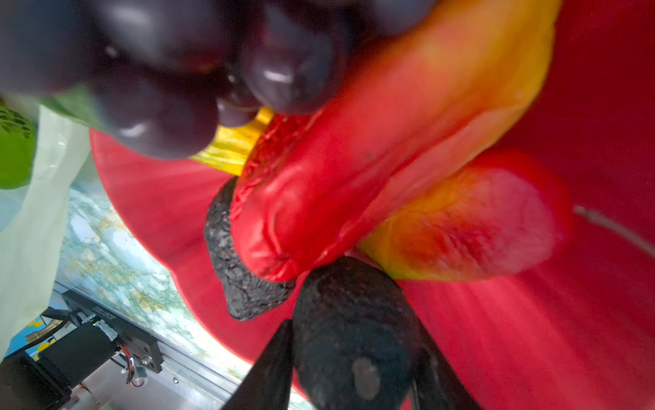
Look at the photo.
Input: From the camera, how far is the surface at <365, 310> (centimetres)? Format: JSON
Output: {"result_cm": 7}
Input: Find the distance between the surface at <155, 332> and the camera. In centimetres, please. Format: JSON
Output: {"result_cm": 32}
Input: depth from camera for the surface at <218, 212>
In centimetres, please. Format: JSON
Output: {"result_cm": 10}
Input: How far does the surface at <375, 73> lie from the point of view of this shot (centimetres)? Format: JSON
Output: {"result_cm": 5}
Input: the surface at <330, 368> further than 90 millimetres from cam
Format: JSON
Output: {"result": false}
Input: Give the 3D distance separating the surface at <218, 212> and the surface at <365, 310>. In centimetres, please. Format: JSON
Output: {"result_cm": 7}
